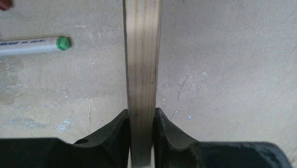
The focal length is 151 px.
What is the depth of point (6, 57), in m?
0.143
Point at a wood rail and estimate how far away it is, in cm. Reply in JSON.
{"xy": [142, 52], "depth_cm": 7.1}
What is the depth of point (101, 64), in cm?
15.6
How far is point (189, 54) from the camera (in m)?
0.161
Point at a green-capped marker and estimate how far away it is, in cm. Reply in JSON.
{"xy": [34, 44], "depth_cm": 13.2}
